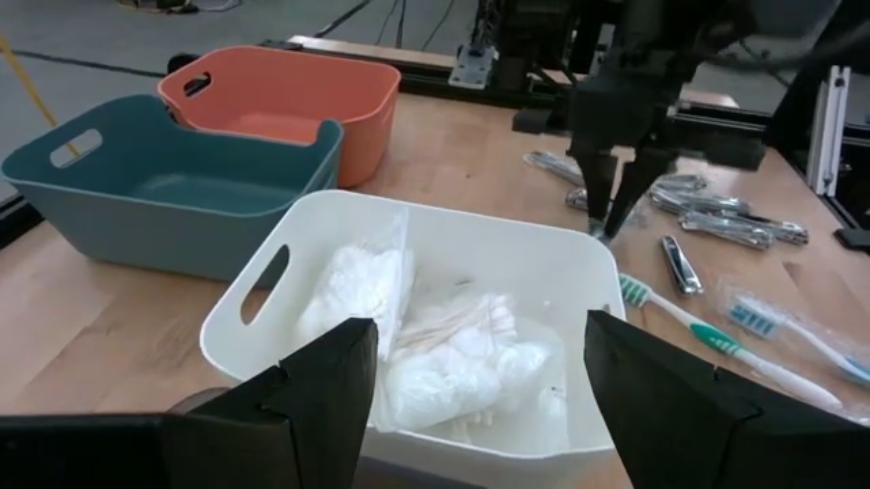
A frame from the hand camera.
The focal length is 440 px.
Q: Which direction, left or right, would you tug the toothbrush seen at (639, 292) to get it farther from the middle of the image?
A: right
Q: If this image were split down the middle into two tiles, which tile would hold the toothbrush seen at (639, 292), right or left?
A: right
